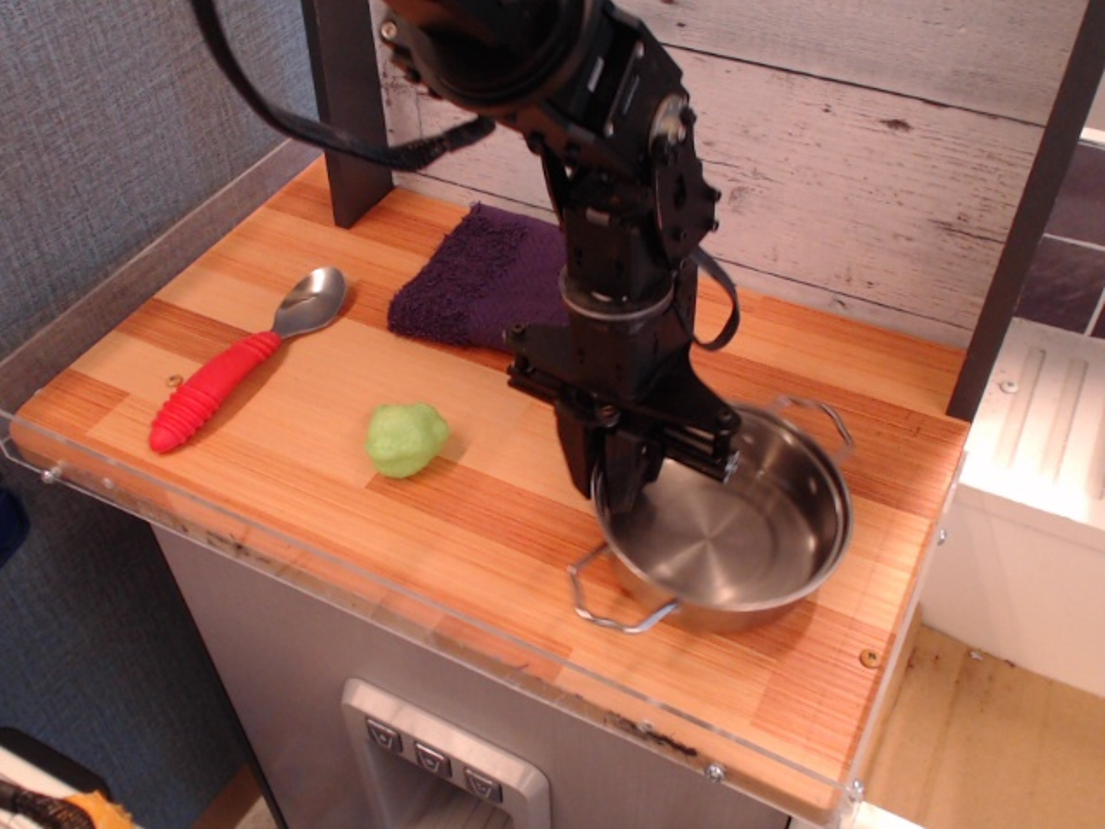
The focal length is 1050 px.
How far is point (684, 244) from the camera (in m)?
0.352
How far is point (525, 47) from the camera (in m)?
0.228
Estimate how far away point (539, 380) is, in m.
0.427
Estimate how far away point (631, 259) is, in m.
0.346
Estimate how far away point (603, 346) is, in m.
0.380
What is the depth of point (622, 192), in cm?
34.9
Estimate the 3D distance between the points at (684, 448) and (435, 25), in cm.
21.2
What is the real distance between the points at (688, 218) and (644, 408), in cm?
7.7
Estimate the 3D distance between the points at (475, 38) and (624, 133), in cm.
6.9
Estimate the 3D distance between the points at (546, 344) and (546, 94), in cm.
17.9
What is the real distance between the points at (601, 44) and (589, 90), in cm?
3.2
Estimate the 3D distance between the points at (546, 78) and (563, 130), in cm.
3.6
